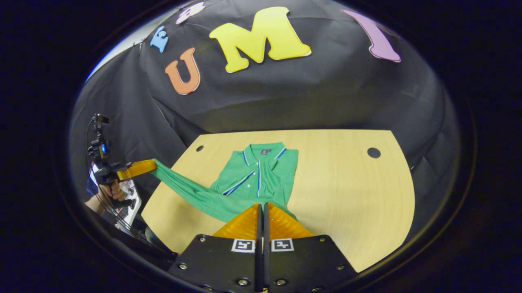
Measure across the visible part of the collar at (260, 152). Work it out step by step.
Actual size: about 17.1 cm
Edges: (244, 156), (285, 147)
Size in pixels = sqrt((285 - 244)^2 + (156 - 147)^2) = 42 px
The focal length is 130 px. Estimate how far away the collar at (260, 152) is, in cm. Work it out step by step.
Depth = focal length * actual size / size in pixels = 130 * 17.1 / 42 = 52.9 cm
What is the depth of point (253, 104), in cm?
54.2
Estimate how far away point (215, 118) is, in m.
0.67
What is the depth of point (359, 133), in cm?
44.4
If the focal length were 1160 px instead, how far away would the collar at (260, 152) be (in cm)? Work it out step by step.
Depth = focal length * actual size / size in pixels = 1160 * 17.1 / 42 = 472.3 cm
